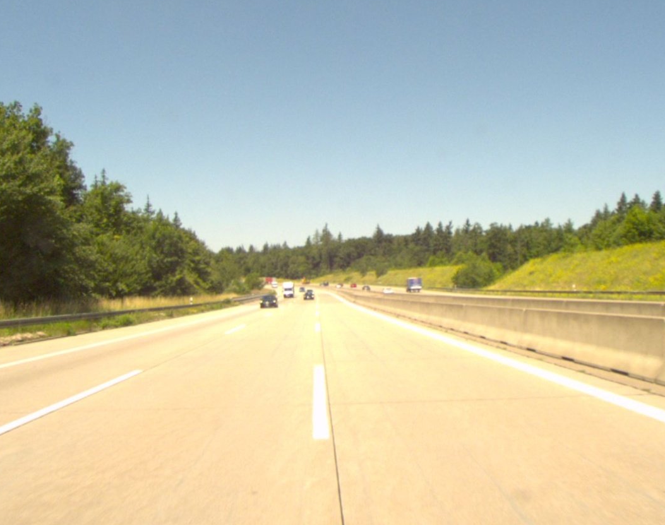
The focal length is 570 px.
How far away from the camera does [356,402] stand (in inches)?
333

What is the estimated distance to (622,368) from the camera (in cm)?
969

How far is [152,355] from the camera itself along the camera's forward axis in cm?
1620

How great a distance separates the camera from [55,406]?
8.82 meters

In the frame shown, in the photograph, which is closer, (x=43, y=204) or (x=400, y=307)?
(x=43, y=204)

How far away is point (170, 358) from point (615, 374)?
10.7m

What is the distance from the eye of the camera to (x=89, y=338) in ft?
78.1

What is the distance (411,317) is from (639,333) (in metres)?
22.1

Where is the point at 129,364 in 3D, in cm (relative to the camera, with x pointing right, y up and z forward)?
(-507, -258, 1418)

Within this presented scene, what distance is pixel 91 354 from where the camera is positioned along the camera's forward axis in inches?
671

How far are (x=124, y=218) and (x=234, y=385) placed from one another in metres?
69.8

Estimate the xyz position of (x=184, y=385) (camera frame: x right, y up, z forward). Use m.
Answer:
(-2.76, -2.32, 10.57)

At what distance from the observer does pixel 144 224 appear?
73.2 m

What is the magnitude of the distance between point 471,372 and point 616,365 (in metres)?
2.57

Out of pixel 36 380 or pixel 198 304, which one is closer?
pixel 36 380

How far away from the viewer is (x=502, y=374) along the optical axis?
10.8 metres

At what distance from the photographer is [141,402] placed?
8.92 meters

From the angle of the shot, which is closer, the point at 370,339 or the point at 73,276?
the point at 370,339

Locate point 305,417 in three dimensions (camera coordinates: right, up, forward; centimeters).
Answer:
(-36, -210, 760)

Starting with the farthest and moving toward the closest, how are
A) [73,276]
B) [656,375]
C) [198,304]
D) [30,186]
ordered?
[198,304]
[73,276]
[30,186]
[656,375]

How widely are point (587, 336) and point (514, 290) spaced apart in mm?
65267

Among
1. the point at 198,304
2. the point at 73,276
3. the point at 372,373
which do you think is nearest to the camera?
the point at 372,373

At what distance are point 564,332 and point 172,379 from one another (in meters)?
8.27
